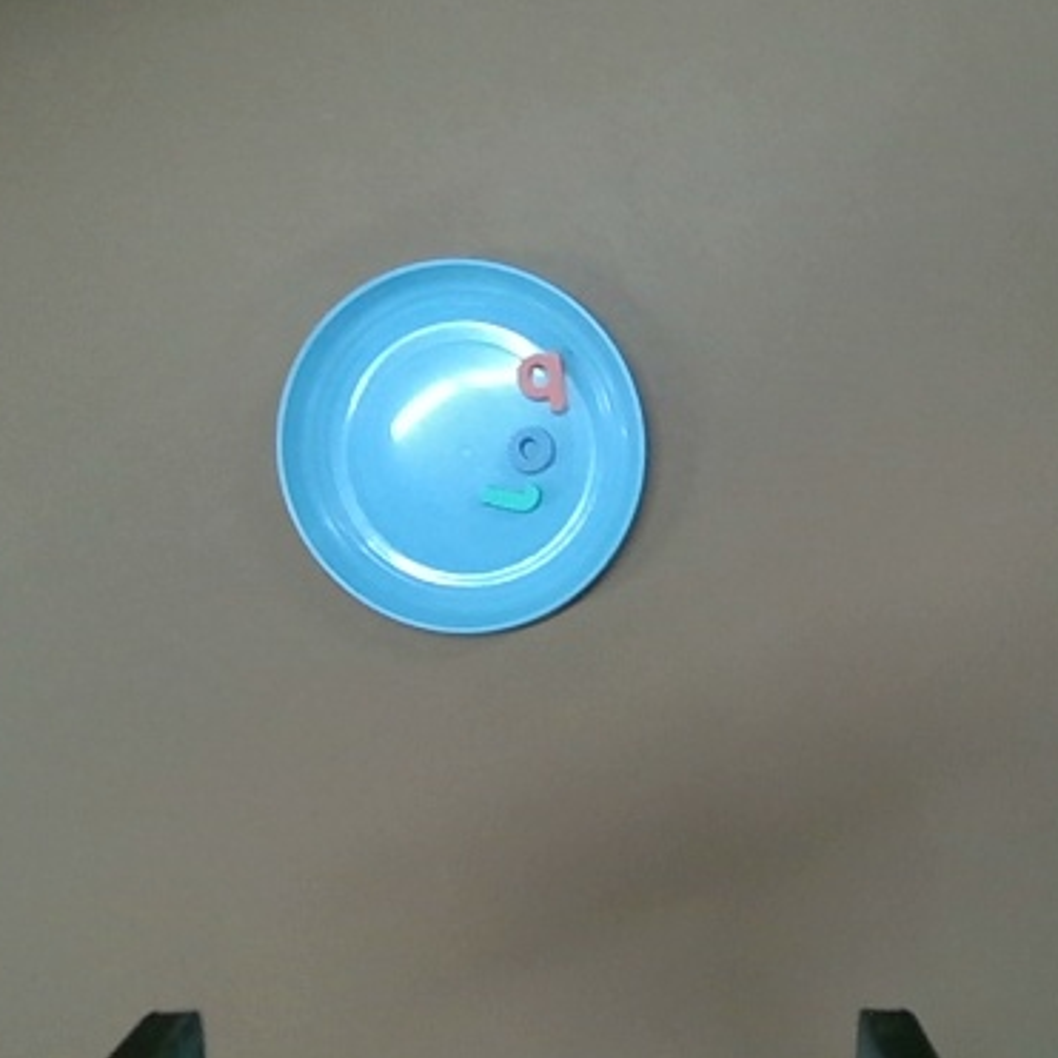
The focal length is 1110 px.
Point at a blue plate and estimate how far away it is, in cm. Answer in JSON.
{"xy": [460, 412], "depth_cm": 60.4}
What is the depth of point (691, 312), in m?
0.599
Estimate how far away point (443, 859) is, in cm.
64.8
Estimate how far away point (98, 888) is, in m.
0.655
